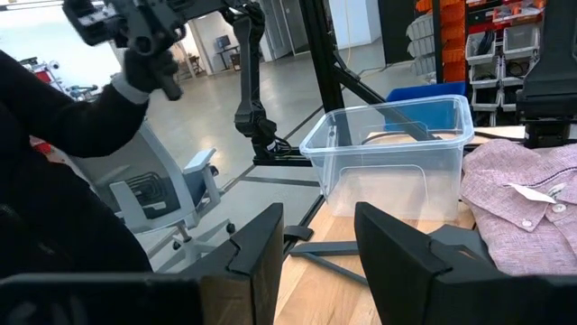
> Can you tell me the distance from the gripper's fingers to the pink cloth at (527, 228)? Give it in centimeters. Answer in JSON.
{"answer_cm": 36.7}
